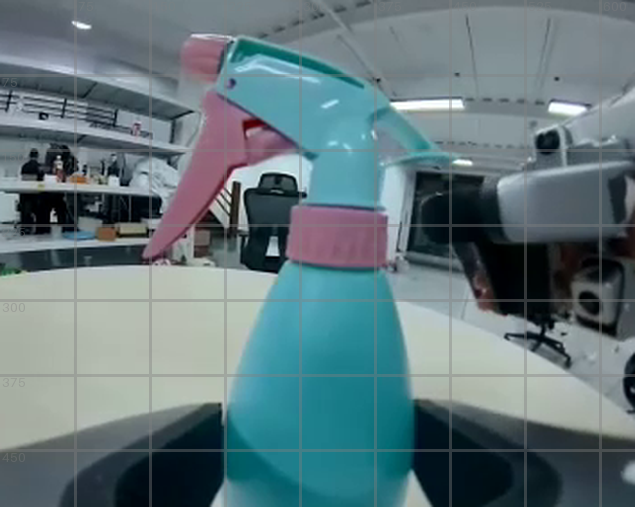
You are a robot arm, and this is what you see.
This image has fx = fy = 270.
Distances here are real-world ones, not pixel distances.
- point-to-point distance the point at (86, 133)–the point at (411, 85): 12.0 feet
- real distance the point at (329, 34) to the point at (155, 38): 6.1 feet
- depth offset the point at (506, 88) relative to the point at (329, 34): 1.8 feet
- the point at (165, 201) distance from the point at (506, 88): 13.2 feet
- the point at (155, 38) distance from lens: 7.3 feet
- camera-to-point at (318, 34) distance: 7.2 feet
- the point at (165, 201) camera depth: 6.9 feet
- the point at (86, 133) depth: 4.9 feet
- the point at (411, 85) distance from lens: 10.7 feet
